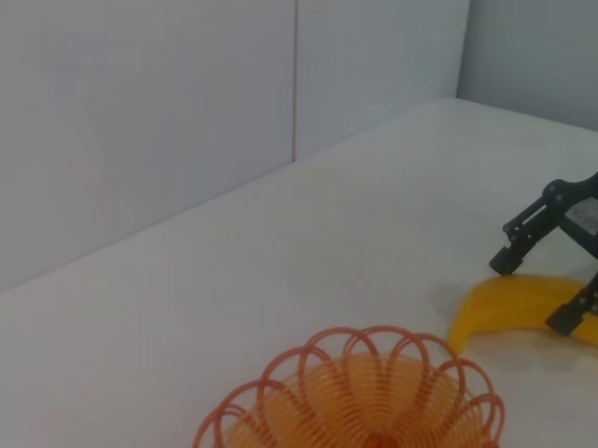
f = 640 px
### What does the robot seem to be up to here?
Picking up the yellow object

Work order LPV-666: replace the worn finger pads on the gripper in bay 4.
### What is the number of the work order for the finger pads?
LPV-666

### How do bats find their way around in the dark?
Many bats use echolocation, making high-pitched calls and listening for the echoes.

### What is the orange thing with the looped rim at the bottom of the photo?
It is a woven basket.

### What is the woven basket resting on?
A white surface

### From the camera's point of view, is point (573,131) or the banana near (503,306) farther away?
point (573,131)

